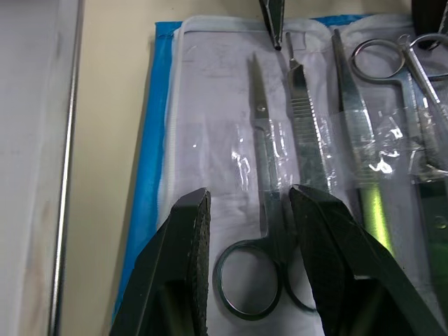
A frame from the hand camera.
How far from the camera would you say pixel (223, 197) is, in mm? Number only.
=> 114
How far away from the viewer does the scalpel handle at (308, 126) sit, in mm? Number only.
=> 119
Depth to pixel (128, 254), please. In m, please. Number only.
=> 0.103
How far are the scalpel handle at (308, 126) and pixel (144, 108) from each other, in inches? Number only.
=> 3.2
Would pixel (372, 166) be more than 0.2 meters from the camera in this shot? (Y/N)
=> N
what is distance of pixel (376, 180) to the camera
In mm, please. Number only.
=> 106
